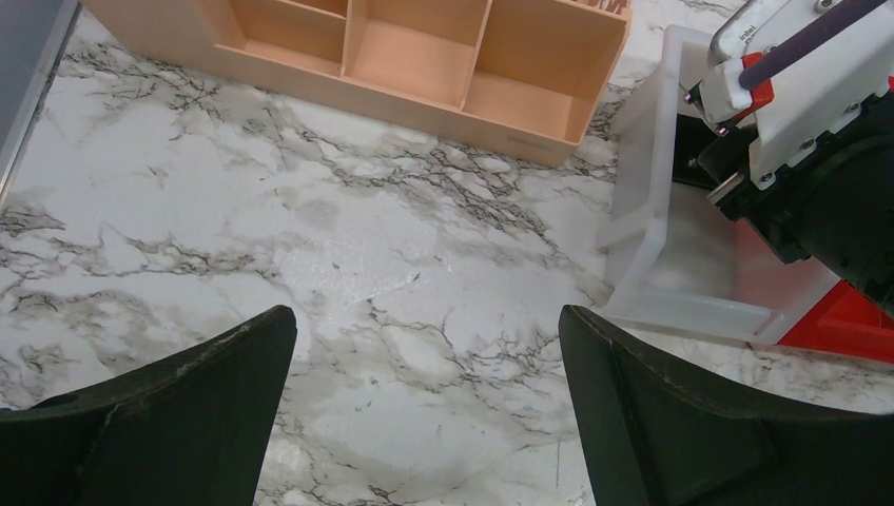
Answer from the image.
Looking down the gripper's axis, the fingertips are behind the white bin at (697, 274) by 12 cm.
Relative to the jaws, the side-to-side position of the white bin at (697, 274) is 19 cm to the right.
